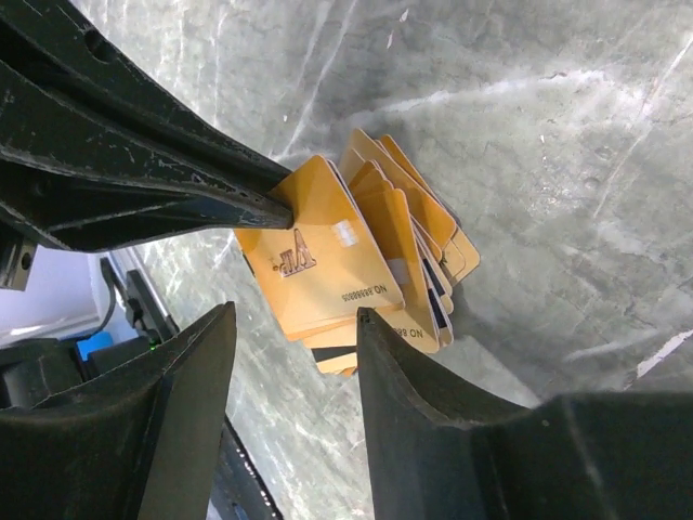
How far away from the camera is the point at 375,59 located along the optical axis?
0.156 m

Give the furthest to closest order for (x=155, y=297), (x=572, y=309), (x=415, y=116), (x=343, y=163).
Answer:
1. (x=155, y=297)
2. (x=343, y=163)
3. (x=415, y=116)
4. (x=572, y=309)

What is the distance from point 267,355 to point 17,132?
0.634 ft

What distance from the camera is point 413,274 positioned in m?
0.151

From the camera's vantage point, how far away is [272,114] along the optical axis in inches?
8.27

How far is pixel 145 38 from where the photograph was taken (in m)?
0.308

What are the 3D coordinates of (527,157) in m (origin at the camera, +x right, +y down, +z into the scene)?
(0.046, -0.026, 0.124)

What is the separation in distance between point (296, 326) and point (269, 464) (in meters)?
0.150

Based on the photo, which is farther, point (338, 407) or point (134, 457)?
point (338, 407)

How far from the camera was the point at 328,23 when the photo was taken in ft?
0.552

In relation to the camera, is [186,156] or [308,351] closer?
[186,156]

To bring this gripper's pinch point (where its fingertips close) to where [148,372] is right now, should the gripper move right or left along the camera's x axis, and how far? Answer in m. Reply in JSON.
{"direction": "left", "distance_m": 0.021}

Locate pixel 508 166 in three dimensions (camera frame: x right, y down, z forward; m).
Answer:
(0.043, -0.025, 0.129)

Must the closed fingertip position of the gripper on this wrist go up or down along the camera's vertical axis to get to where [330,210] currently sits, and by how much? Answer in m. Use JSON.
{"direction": "up", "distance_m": 0.035}

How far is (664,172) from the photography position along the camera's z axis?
0.102 meters

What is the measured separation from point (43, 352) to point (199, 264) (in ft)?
0.503

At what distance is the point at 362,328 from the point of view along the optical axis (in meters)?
0.124

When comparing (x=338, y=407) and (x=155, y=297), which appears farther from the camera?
(x=155, y=297)

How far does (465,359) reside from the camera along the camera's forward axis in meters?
0.156

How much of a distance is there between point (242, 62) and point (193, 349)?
166mm

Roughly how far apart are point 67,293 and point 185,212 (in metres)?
0.615

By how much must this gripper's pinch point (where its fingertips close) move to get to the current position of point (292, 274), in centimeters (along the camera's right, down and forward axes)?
(-0.6, -1.2, 4.5)

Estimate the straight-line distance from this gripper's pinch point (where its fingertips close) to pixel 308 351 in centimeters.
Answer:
9.1

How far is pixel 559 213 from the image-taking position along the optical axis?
0.398 feet

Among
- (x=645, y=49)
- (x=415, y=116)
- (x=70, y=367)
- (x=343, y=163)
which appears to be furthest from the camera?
(x=70, y=367)

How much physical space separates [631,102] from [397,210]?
0.066 meters

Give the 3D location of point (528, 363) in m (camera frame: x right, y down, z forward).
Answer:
(0.052, 0.030, 0.138)
